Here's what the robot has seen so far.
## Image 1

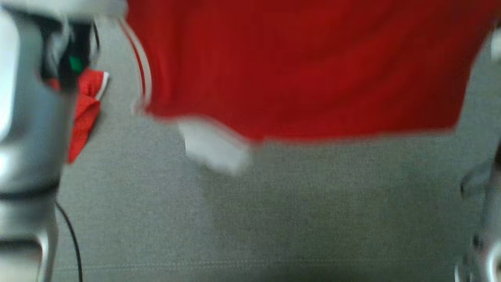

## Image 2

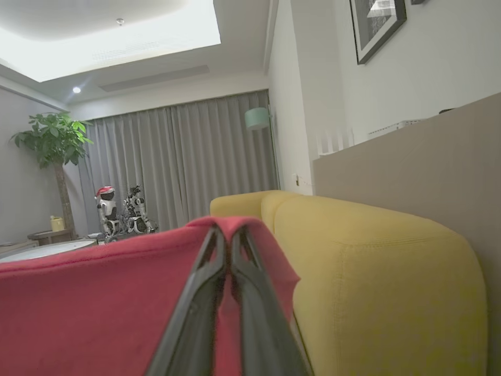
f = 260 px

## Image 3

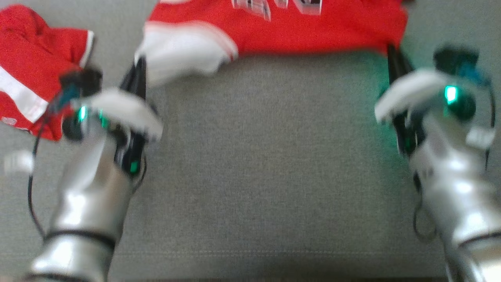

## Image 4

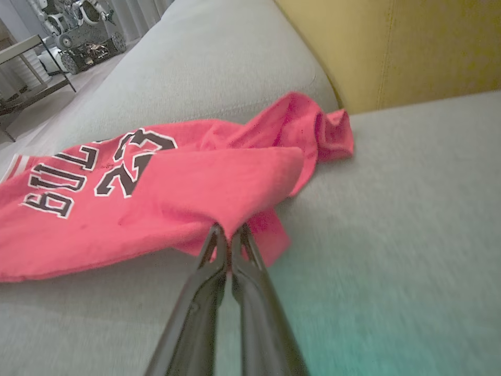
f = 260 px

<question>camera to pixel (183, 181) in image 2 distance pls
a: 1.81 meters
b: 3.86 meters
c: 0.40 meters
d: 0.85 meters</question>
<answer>b</answer>
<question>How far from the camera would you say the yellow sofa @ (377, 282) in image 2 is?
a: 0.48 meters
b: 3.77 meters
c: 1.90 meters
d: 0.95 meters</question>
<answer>a</answer>
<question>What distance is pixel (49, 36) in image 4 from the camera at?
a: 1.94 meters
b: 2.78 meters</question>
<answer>b</answer>
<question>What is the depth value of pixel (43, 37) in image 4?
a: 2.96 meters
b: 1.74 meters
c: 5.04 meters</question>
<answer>a</answer>
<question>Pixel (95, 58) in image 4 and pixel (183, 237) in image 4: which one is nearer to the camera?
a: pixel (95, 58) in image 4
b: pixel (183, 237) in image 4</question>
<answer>b</answer>
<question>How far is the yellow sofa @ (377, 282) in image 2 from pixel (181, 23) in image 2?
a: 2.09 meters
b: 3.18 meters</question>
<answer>b</answer>
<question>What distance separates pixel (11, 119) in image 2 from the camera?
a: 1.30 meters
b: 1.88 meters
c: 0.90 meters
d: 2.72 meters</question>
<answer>d</answer>
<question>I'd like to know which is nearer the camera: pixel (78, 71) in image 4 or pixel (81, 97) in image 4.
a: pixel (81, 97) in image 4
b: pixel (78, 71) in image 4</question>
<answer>a</answer>
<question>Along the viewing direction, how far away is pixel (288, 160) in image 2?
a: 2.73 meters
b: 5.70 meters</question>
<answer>a</answer>
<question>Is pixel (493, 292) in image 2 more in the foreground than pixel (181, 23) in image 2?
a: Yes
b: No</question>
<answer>a</answer>
